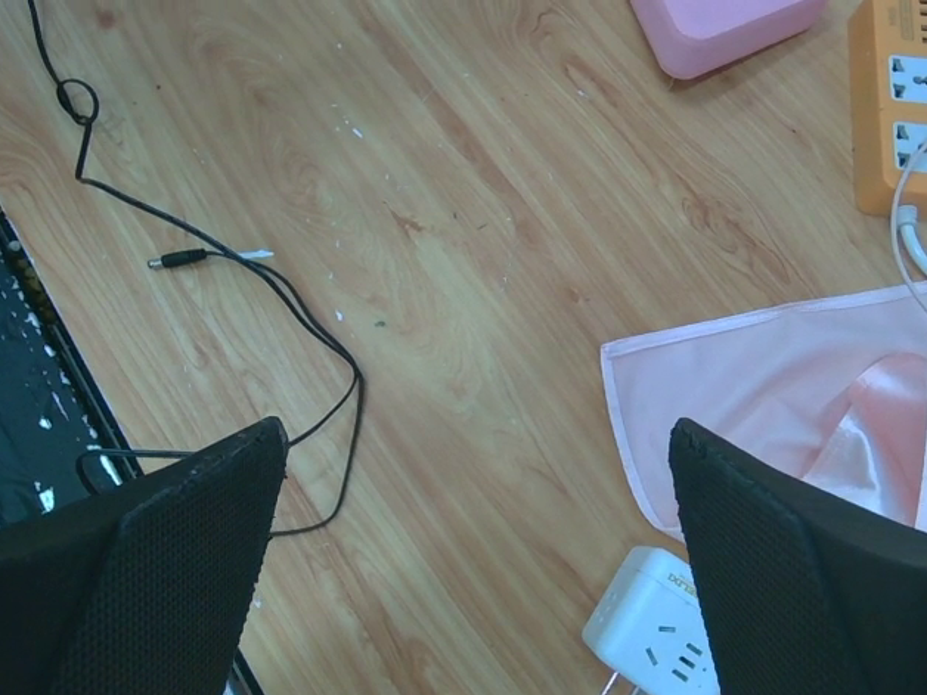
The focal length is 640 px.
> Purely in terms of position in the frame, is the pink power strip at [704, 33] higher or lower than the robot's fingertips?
Higher.
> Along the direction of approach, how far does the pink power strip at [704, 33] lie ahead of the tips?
312 mm.
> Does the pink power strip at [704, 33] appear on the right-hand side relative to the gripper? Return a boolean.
True
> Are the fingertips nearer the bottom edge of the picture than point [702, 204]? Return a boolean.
True.
